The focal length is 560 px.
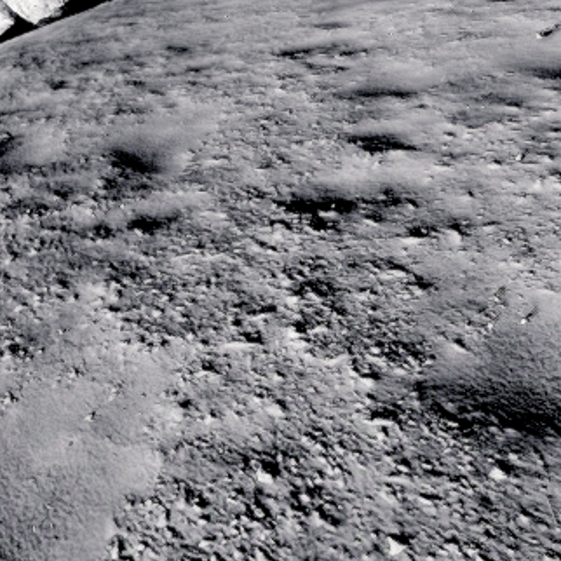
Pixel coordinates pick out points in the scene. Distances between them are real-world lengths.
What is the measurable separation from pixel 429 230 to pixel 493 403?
142cm

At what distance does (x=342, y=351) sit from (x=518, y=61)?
4.19 m

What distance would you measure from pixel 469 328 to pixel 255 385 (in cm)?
114

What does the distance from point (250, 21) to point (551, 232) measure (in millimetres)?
7696

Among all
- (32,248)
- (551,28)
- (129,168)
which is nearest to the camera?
(32,248)

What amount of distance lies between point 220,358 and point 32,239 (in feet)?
8.04

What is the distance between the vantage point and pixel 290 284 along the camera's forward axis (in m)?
3.45

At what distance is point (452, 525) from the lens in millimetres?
2077

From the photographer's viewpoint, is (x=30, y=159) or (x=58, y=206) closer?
(x=58, y=206)

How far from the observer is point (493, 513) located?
208 cm

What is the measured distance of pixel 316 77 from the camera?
6460 millimetres

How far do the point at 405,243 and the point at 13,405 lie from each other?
8.20ft

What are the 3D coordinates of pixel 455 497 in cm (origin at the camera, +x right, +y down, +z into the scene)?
(68, 85, 216)

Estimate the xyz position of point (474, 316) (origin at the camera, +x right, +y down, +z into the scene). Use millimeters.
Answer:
(1018, 190, 2915)

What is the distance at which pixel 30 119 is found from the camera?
7.39m

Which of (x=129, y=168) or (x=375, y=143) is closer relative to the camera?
(x=375, y=143)

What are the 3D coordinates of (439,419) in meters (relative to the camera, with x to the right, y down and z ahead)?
(0.71, 0.62, 2.46)

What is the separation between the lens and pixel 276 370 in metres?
2.90

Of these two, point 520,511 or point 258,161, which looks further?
point 258,161

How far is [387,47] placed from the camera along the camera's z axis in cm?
677

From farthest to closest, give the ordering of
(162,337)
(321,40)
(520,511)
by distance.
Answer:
(321,40) → (162,337) → (520,511)

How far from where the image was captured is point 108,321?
3.53 metres

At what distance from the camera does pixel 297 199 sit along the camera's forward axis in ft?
14.0
